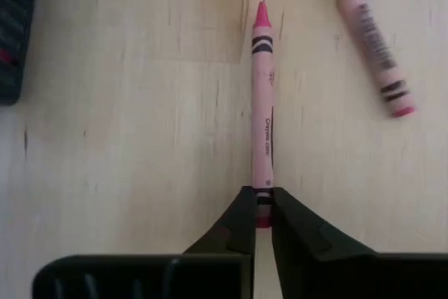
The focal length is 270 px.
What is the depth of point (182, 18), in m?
0.11
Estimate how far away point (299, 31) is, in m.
0.11
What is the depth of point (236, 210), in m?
0.08
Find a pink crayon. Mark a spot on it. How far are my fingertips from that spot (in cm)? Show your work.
Where the fingertips would meet: at (265, 197), depth ≈ 10.9 cm
Pink crayon: at (395, 94), depth ≈ 11.1 cm
Ahead = object depth - fingertip depth = 11.1 - 10.9 = 0.2 cm
Right of the fingertips ≈ 5.5 cm
Down from the fingertips ≈ -4.2 cm
Distance = √(ahead² + right² + down²) = √(0.2² + 5.5² + (-4.2)²) = 6.9 cm
